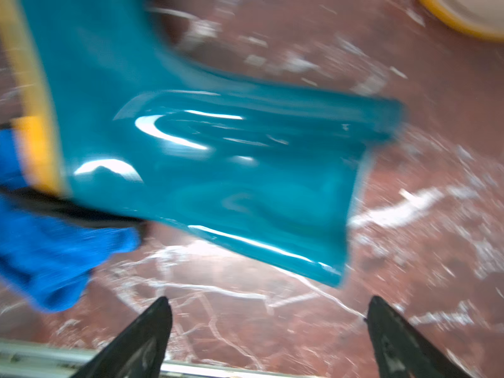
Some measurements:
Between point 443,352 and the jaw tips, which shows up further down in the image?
Point 443,352

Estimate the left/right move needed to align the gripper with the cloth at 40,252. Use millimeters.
Left by 209 millimetres

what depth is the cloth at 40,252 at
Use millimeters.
Approx. 193 millimetres

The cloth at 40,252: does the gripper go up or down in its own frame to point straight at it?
Down

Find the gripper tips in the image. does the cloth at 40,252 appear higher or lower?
Higher

